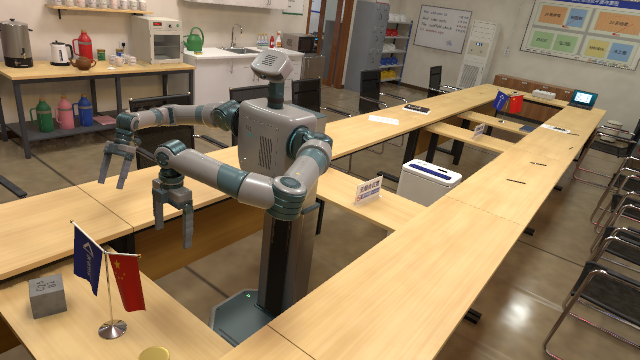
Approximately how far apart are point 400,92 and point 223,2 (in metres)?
5.109

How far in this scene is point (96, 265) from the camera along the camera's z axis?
135.6 centimetres

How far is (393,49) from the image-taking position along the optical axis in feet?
31.696

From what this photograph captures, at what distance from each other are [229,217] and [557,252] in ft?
9.643

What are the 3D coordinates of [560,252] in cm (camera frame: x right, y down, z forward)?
(214.5, 64.7, 371.1)

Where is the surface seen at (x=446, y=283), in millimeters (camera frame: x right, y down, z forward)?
(546, 447, 1797)

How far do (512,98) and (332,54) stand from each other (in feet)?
15.270

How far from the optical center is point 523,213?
256.0 centimetres

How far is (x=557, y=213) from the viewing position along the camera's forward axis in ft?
14.706

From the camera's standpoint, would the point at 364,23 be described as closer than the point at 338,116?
No

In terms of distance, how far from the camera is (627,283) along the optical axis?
7.081ft

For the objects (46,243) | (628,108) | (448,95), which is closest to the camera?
(46,243)

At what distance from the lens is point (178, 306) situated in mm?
1585

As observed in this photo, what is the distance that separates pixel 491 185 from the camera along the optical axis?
9.579ft

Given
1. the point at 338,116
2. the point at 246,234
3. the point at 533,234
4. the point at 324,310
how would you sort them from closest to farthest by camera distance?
1. the point at 324,310
2. the point at 246,234
3. the point at 533,234
4. the point at 338,116

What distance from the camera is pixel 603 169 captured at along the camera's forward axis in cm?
615.7

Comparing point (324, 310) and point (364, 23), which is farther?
point (364, 23)

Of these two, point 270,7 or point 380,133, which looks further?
point 270,7

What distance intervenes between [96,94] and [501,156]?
14.866ft

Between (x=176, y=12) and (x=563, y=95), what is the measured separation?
701.2cm

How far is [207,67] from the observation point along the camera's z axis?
5.385m

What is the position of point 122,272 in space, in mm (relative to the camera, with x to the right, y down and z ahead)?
(-616, 289, 1298)

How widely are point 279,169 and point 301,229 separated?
386 mm
